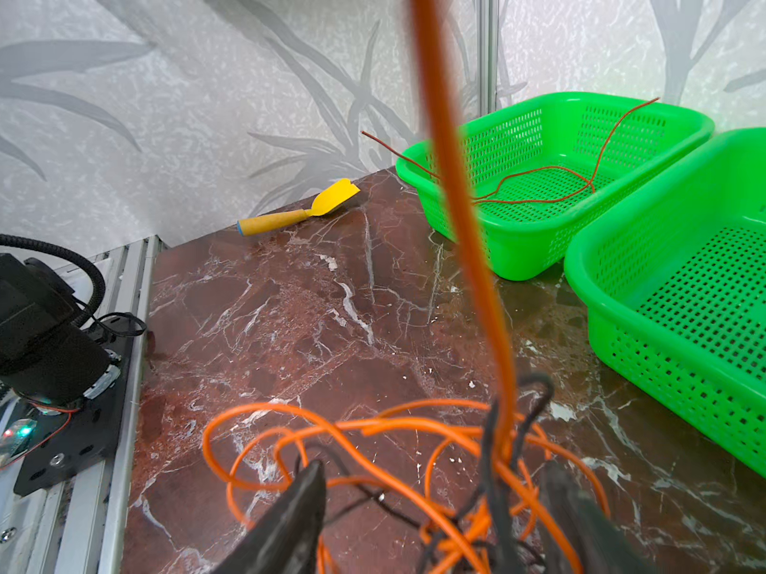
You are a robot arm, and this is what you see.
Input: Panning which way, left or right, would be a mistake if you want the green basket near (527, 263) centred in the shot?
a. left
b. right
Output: a
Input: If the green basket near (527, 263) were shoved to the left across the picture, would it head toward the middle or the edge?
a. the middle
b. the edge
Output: a
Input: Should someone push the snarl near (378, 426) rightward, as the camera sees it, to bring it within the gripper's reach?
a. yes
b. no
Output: a
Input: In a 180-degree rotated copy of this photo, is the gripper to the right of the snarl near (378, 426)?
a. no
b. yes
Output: a
